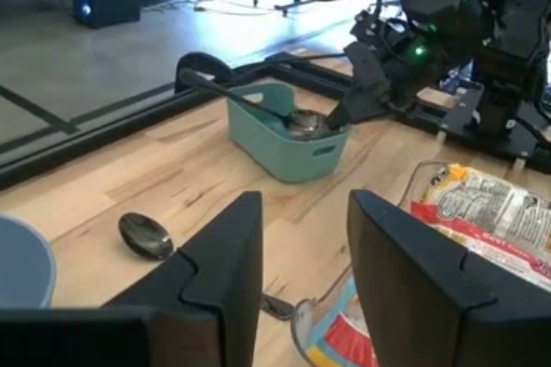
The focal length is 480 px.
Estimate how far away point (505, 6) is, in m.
0.480
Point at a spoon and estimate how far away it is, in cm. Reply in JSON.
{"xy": [148, 238], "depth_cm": 41.0}
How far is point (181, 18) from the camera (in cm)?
427.0
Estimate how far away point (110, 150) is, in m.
0.559
